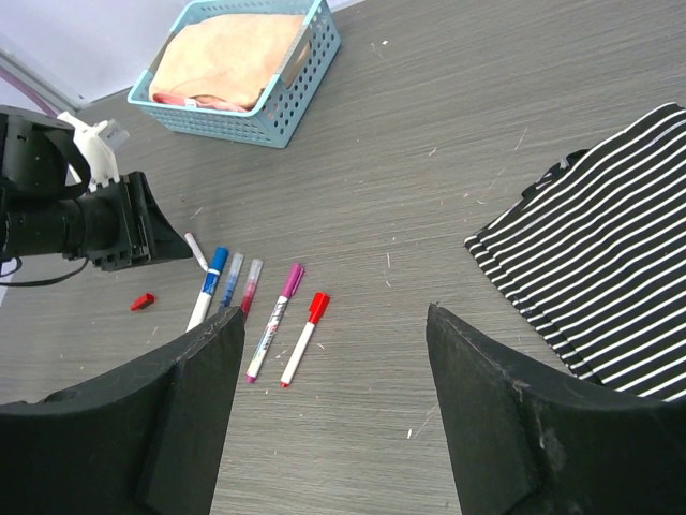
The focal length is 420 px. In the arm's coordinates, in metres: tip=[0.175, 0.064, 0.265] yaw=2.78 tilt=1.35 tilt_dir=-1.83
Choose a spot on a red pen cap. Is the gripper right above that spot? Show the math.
Red pen cap: at (319, 300)
Spot straight below the gripper: (458, 402)
Error right in the picture ~ -0.128 m
Error up in the picture ~ 0.109 m
Picture right, in the arm's axes = (cos(yaw), sin(yaw)) = (cos(2.78), sin(2.78)) = (-0.935, 0.354)
Picture up, in the arm's axes = (-sin(yaw), cos(yaw)) = (-0.354, -0.935)
Move = error right * picture right + error up * picture up = -0.128 * (-0.935, 0.354) + 0.109 * (-0.354, -0.935) = (0.081, -0.147) m
Goal = tip + move = (0.175, 0.064) + (0.081, -0.147) = (0.256, -0.083) m
Length of the move = sqrt(0.081**2 + (-0.147)**2) = 0.168 m
Lined up (within 0.02 m)? 0.168 >= 0.02, so no
